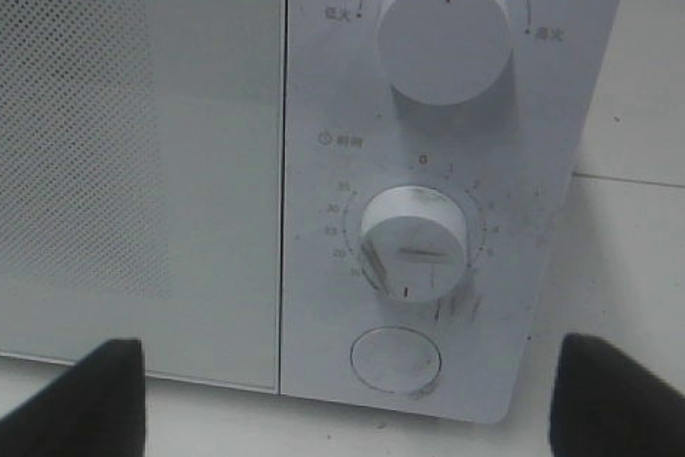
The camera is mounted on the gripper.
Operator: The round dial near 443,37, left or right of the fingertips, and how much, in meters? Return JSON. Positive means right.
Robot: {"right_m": 0.027}
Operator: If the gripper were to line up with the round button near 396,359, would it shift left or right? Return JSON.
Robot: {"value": "right"}
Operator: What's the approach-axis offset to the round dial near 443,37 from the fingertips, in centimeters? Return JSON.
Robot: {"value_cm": 9.6}
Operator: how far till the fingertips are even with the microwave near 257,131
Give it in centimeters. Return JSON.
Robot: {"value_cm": 12.9}
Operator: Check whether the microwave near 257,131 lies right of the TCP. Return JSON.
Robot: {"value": false}
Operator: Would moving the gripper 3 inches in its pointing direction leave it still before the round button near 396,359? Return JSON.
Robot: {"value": true}
